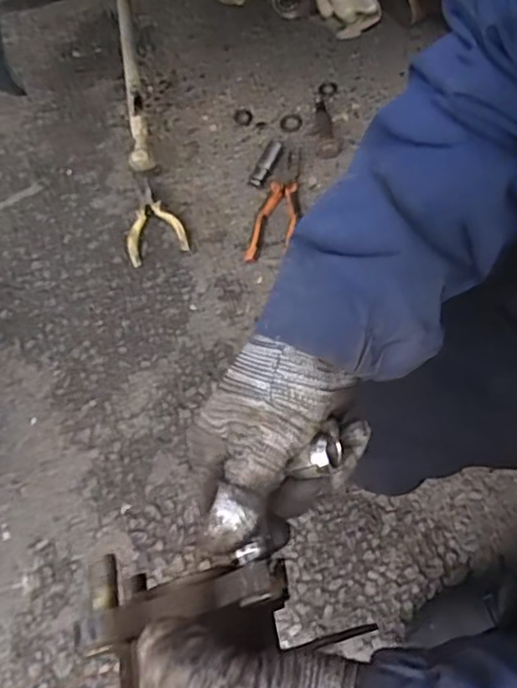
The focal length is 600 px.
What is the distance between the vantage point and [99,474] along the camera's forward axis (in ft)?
2.70

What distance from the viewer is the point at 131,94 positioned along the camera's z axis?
0.92m

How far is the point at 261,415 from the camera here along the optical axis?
0.31 m

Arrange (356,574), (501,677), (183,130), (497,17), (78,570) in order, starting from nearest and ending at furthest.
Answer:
(501,677)
(497,17)
(356,574)
(78,570)
(183,130)

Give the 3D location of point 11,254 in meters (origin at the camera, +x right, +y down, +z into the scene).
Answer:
(-0.358, -0.145, 0.954)

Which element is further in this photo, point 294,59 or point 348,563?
point 294,59

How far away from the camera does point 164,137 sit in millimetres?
980

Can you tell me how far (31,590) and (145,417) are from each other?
0.22 metres

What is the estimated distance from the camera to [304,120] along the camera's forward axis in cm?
94.5

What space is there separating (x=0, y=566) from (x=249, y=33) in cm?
89.5

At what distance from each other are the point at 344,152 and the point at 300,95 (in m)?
0.15

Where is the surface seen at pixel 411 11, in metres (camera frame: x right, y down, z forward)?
(0.264, -0.582, 0.940)

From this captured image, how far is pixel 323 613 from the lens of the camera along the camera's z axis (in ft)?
2.35

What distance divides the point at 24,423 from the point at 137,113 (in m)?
0.47

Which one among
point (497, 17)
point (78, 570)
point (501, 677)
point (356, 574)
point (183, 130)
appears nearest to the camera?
point (501, 677)

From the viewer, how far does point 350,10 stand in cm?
74.4

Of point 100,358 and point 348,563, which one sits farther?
point 100,358

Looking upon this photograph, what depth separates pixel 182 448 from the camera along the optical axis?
2.671 ft

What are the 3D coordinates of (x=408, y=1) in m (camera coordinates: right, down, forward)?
(0.255, -0.592, 0.926)

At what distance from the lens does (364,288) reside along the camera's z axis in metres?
0.32

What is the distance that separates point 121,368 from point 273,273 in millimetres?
240

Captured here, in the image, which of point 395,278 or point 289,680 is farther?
point 395,278

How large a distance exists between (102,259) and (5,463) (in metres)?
0.29
